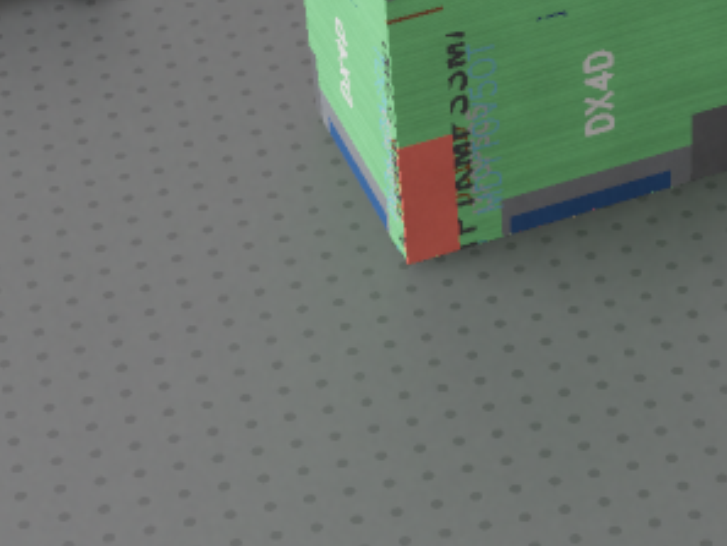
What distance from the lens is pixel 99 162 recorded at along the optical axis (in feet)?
2.008

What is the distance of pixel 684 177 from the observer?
587 mm

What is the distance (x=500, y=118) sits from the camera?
0.558 metres

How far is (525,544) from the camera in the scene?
1.672 feet

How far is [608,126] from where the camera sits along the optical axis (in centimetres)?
57.0

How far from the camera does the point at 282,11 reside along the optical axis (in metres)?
0.653

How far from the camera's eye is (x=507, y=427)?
535mm

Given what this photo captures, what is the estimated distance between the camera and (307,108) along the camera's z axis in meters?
0.622
